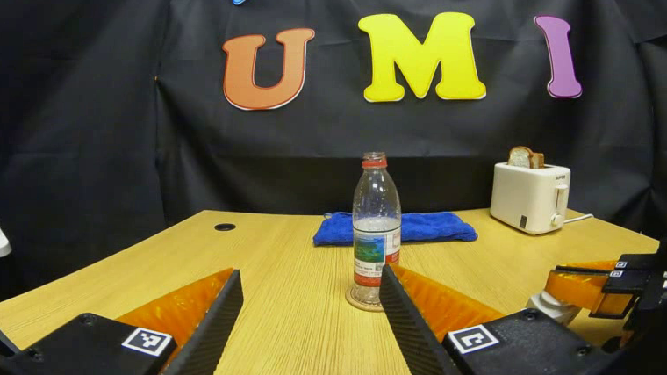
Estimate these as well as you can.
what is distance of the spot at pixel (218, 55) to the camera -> ~75.0 centimeters
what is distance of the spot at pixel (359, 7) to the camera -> ~66.1 centimeters
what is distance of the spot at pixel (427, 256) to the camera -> ~47.0 centimeters
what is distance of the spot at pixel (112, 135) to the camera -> ~62.2 centimeters
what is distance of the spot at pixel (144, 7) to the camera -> ~62.2 centimeters
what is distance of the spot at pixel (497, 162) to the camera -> ~69.2 centimeters
